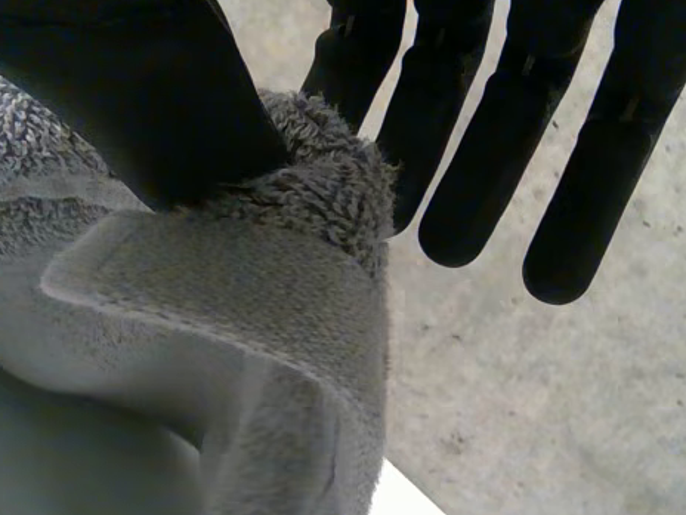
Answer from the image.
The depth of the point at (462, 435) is 63.9 cm.
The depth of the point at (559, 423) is 59.6 cm.
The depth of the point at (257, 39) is 80.1 cm.
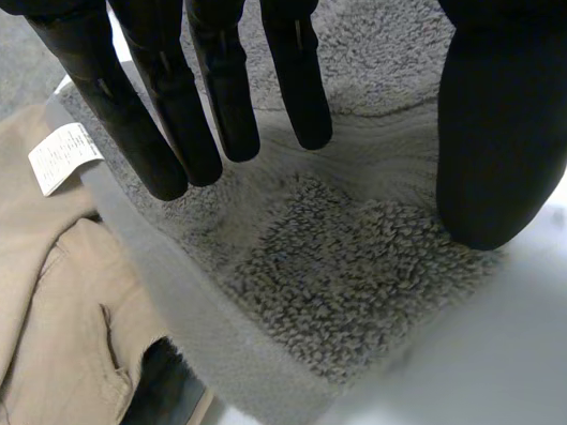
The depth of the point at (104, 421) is 13.8 cm.
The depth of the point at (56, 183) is 23.7 cm.
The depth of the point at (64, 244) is 20.2 cm.
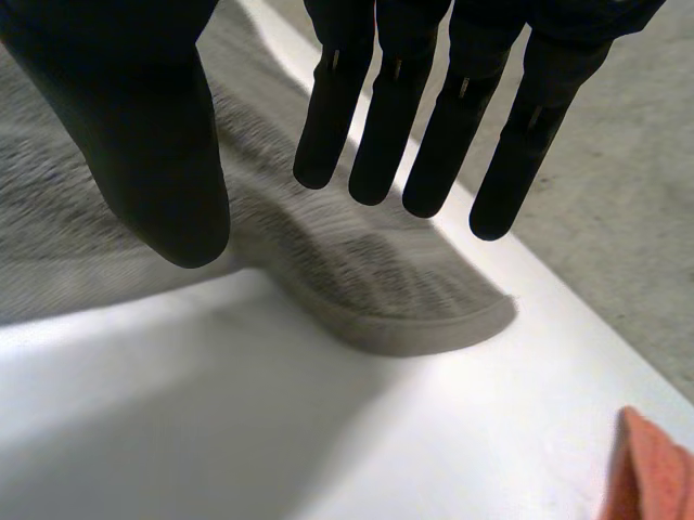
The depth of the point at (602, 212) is 50.8 cm.
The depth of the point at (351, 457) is 16.8 cm.
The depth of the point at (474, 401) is 23.1 cm.
